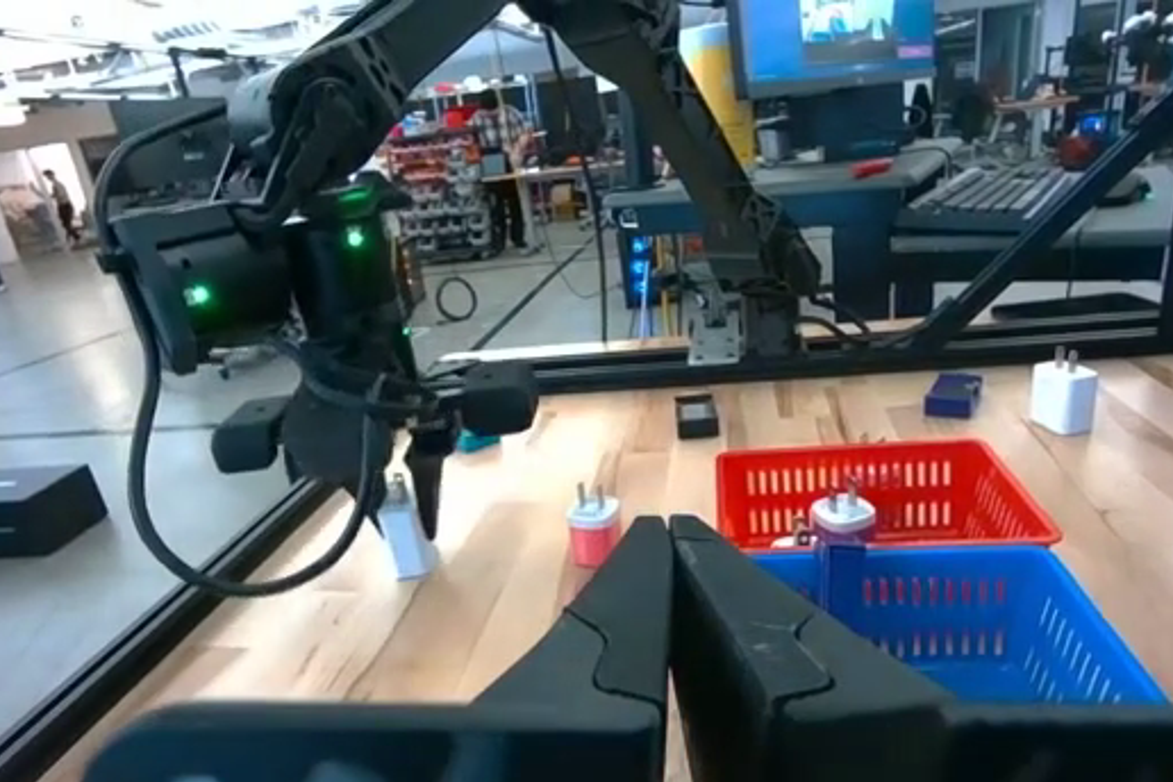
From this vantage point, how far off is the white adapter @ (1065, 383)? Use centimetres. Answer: The camera is 52.7 cm from the white adapter @ (1065, 383).
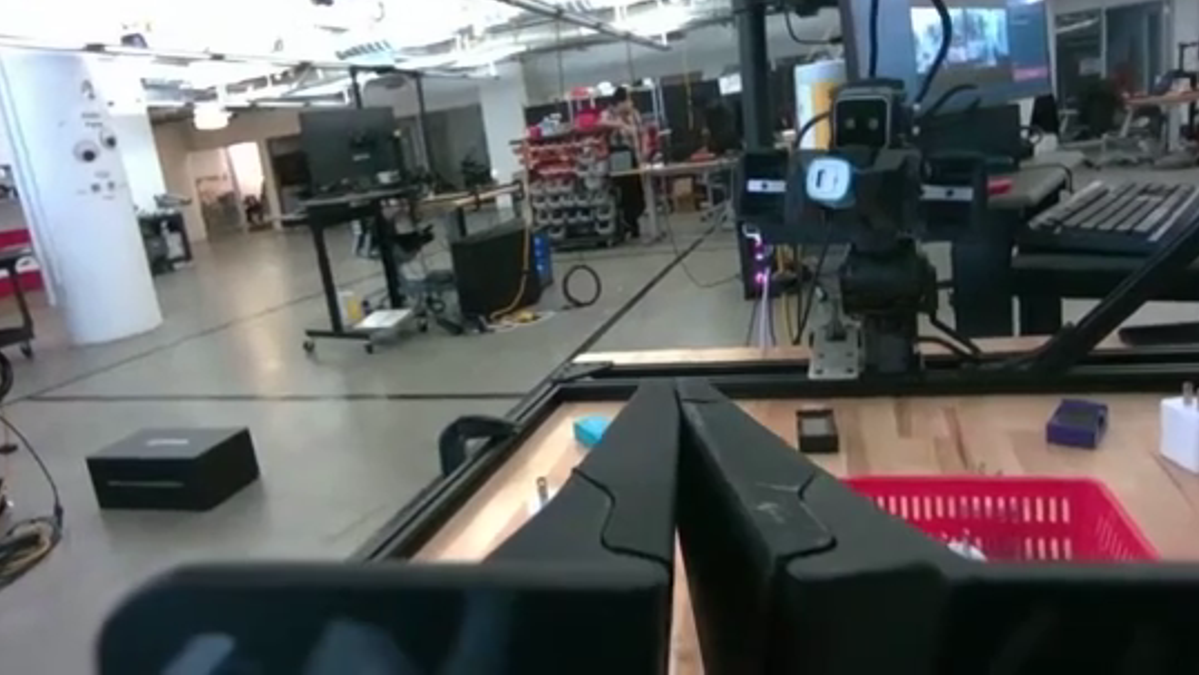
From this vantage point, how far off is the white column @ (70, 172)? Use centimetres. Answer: The camera is 459.9 cm from the white column @ (70, 172).
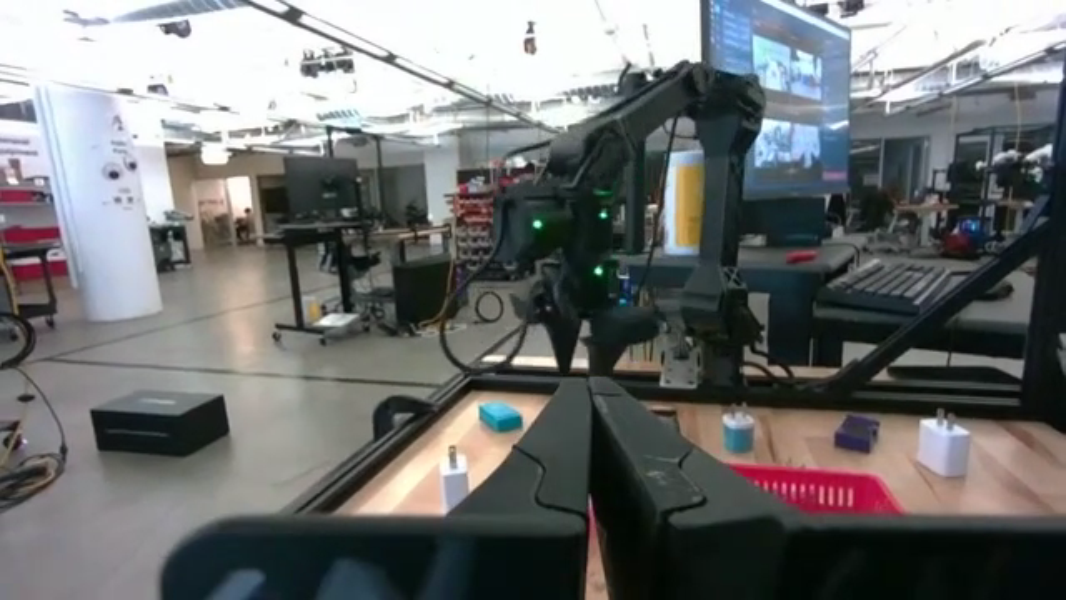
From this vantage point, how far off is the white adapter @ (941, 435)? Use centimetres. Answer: The camera is 52.1 cm from the white adapter @ (941, 435).
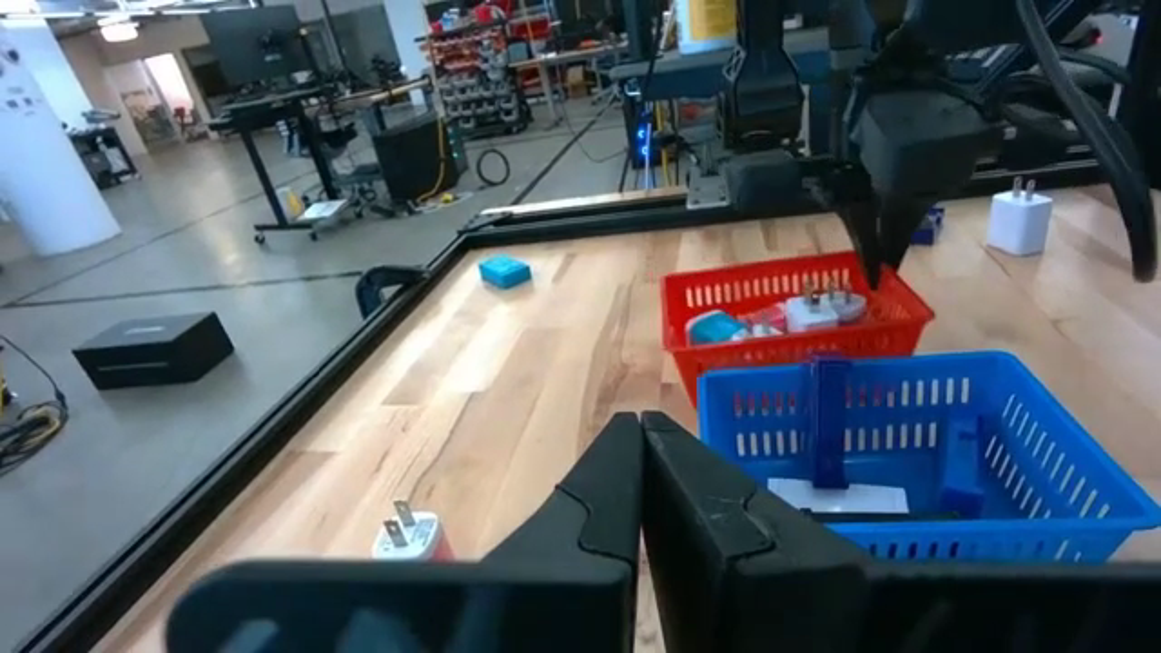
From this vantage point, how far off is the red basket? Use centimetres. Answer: The camera is 42.6 cm from the red basket.
